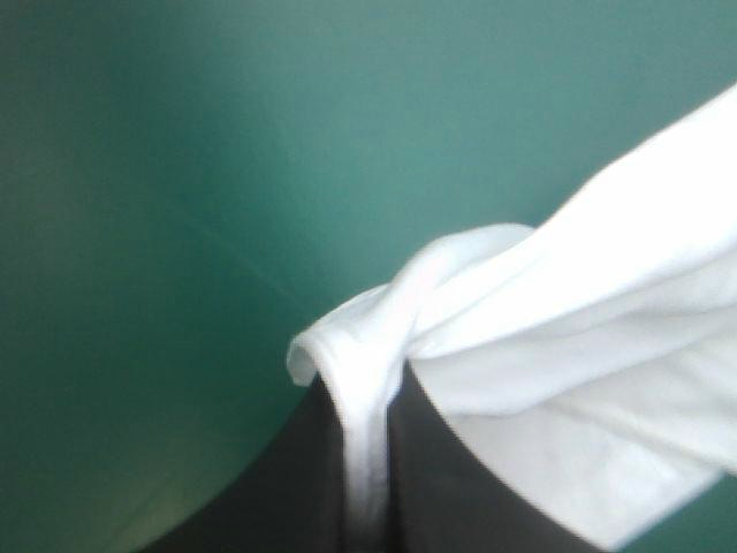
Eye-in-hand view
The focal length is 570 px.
distance camera to pixel [89, 293]: 29.7cm.
pixel [396, 20] depth from viewpoint: 31.2cm.
depth at pixel [130, 280]: 29.6cm.
depth to pixel [45, 348]: 29.4cm.
